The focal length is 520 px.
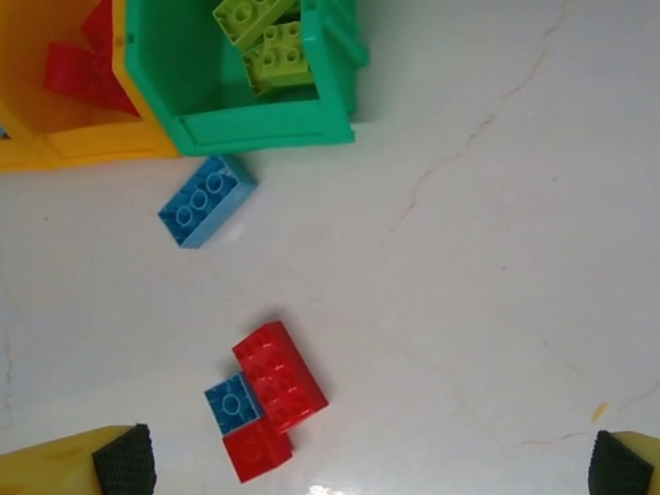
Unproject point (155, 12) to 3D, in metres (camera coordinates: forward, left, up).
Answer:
(0.313, 0.101, 0.136)

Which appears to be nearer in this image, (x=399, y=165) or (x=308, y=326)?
(x=399, y=165)

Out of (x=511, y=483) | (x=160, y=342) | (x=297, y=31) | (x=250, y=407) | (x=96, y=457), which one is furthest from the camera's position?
(x=160, y=342)

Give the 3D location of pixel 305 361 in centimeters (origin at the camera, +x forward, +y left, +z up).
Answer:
(34.0, 1.6, -7.4)

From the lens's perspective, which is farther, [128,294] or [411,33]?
[128,294]

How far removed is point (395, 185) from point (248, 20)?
5.26 inches

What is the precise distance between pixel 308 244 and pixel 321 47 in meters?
0.127

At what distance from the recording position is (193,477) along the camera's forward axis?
37.5 cm

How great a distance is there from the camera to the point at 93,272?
42.2 cm

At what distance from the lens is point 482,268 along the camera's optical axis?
29.4 centimetres

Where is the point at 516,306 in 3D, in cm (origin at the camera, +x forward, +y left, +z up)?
(28.5, -10.5, -3.3)

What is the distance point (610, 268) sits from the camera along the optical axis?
0.870 ft

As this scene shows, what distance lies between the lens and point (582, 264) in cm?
27.1

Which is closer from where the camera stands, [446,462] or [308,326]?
[446,462]

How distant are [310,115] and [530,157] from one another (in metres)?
0.125

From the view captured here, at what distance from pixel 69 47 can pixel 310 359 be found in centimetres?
27.1

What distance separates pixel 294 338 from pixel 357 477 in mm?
96

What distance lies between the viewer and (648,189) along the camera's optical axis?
0.259 metres

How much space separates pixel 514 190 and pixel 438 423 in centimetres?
14.2

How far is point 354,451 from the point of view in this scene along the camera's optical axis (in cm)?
32.3

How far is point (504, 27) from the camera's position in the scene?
11.56 inches

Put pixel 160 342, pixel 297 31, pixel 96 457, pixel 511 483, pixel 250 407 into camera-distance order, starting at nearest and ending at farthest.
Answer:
1. pixel 96 457
2. pixel 511 483
3. pixel 297 31
4. pixel 250 407
5. pixel 160 342

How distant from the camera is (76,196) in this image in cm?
43.4
